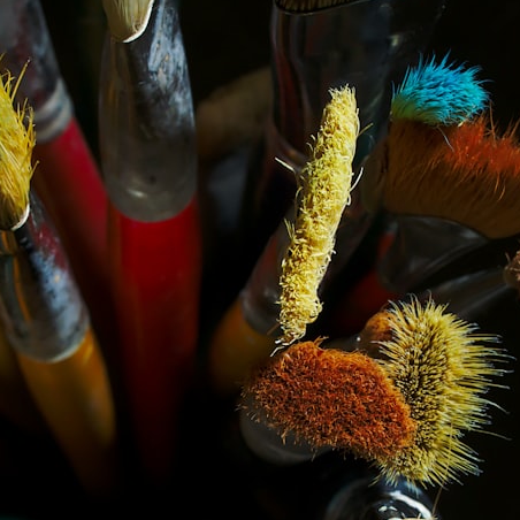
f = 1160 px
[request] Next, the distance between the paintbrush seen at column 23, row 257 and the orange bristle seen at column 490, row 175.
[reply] 0.062 m
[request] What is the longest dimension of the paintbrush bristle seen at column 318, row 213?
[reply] 0.031 m
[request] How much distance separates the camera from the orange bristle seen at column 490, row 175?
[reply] 0.146 m
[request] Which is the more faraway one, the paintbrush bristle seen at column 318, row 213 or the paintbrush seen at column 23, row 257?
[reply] the paintbrush
